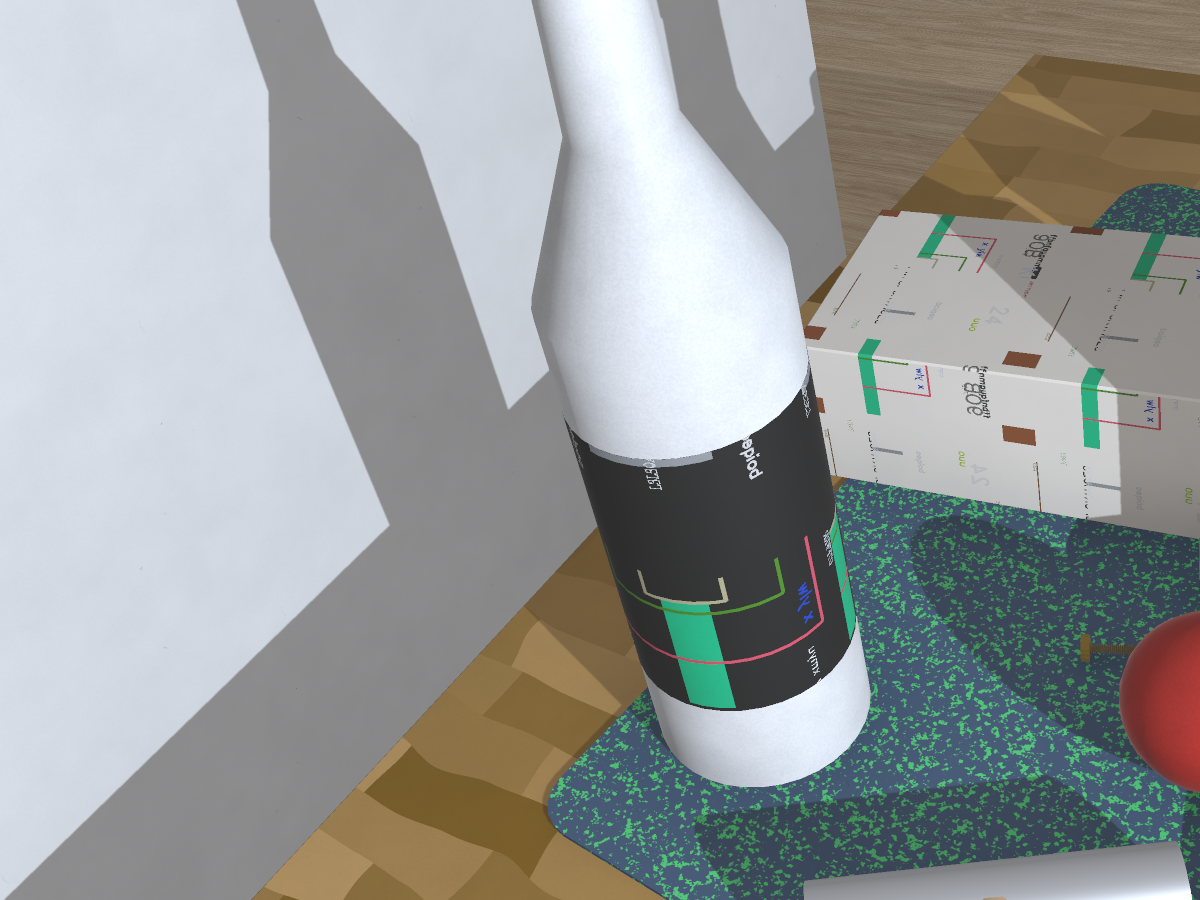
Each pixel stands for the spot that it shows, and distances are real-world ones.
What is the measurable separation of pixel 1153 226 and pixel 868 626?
0.878ft

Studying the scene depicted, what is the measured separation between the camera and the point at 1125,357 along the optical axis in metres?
0.59

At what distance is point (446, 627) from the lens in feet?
2.87

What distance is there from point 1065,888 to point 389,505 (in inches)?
16.52

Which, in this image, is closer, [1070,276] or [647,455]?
[647,455]

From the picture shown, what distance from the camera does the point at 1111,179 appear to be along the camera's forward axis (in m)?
0.80

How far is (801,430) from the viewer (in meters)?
0.49

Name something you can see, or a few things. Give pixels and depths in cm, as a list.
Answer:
- bolt (1100, 648): 57.6 cm

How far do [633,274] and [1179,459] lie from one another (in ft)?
0.81

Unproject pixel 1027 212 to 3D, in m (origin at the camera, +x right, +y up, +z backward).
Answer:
(0.202, 0.112, -0.793)

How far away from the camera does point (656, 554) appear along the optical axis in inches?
19.95

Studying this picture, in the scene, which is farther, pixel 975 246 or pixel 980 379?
pixel 975 246

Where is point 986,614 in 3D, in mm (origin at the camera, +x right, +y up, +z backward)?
(140, -60, -607)

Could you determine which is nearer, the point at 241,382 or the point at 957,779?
the point at 957,779

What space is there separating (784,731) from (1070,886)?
0.350 ft

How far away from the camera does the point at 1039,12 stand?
2.77 m

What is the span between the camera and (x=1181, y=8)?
2673 mm

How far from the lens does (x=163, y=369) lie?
27.12 inches
